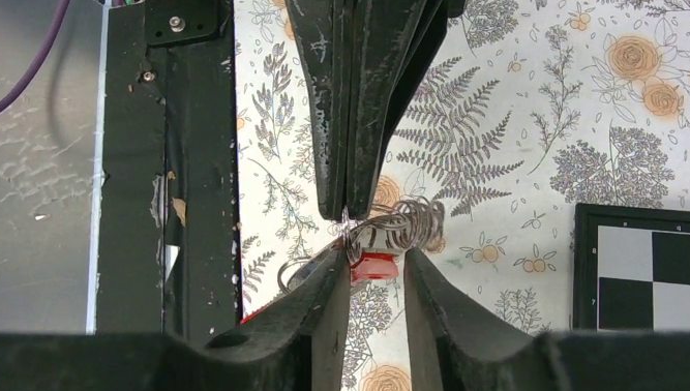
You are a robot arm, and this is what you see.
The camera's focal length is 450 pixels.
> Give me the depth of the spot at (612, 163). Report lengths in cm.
32.7 centimeters
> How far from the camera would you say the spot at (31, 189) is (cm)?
41.6 centimeters
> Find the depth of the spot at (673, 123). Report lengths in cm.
32.6 centimeters
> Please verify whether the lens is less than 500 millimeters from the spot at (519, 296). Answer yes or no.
Yes
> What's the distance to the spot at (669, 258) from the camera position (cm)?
28.7 centimeters
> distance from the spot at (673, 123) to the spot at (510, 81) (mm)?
129 millimeters
